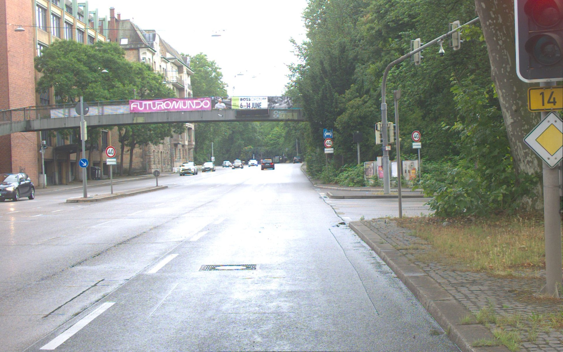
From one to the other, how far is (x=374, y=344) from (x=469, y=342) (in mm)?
869

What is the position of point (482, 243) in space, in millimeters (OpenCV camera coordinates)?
(3316, 1154, 16404)

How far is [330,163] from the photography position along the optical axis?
70.4 meters

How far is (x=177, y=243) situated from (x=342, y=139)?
44421 millimetres

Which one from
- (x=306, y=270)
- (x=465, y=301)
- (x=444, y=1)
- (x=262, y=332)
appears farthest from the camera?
(x=444, y=1)

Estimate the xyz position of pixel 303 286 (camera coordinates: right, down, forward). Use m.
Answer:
(0.29, 1.39, 12.29)

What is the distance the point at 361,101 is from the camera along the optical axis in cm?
6051

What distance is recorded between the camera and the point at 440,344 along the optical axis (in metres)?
8.33

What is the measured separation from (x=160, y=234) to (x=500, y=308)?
14480 mm

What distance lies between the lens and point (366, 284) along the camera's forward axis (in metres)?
12.6

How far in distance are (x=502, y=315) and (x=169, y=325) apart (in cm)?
312

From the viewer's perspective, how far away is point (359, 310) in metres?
10.4

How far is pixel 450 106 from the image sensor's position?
63364mm

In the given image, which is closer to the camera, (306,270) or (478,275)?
(478,275)

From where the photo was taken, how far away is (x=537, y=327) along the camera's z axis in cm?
855

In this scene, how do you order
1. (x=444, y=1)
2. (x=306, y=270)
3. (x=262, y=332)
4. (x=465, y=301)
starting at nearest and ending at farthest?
(x=262, y=332)
(x=465, y=301)
(x=306, y=270)
(x=444, y=1)

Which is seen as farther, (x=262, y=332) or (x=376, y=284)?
(x=376, y=284)

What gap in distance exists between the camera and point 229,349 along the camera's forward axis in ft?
27.1

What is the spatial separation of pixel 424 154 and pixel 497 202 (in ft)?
110

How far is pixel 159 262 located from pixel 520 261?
554 cm

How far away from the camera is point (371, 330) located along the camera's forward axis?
30.1 feet

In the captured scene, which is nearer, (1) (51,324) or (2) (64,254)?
(1) (51,324)

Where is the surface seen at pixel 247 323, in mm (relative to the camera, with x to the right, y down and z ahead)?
(-309, 1432, 9555)
